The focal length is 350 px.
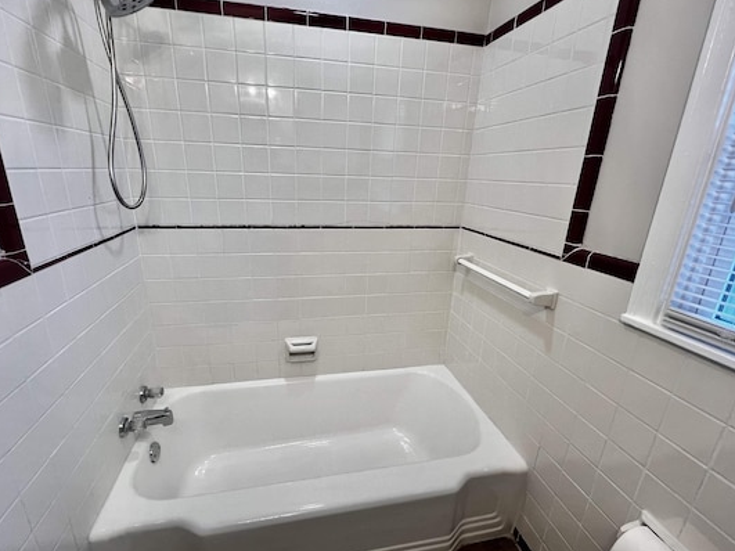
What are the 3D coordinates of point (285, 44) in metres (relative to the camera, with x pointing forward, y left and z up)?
(1.31, 0.31, 0.85)

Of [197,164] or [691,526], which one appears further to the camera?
[197,164]

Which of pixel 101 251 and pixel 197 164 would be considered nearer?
pixel 101 251

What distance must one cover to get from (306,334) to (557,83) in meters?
1.35

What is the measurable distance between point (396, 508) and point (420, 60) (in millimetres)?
1664

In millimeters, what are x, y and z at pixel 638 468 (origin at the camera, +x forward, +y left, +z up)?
(857, -670, -480)

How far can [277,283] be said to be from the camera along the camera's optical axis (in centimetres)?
155

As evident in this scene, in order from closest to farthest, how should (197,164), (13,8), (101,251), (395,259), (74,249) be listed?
(13,8), (74,249), (101,251), (197,164), (395,259)

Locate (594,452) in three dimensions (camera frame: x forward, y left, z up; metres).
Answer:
(0.98, -0.65, -0.51)

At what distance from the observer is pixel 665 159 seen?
2.67 feet

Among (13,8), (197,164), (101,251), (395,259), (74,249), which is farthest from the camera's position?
(395,259)

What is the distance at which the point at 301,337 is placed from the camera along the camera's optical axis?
1.64 m

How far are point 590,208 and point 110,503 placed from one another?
1.67 meters

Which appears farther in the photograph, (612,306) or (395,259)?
(395,259)

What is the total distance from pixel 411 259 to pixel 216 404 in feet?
3.73

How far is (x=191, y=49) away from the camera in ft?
4.12

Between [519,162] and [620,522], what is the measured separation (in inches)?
44.4

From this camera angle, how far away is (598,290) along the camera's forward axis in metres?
0.96

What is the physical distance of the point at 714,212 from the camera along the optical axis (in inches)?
29.4

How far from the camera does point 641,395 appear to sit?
851mm

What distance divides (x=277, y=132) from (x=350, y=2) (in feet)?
1.80

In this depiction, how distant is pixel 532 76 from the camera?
47.8 inches

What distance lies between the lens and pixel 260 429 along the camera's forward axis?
1.64 meters
